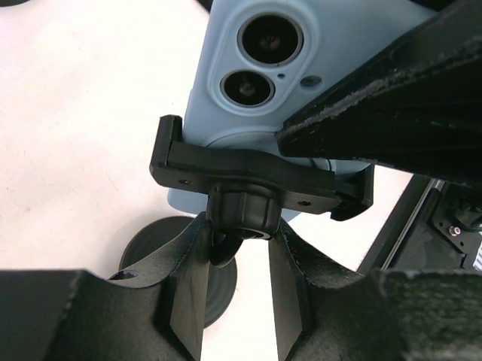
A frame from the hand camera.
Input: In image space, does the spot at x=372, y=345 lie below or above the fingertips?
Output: below
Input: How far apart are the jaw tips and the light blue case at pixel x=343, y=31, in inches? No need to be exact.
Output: 4
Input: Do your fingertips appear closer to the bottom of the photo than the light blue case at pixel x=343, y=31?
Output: yes
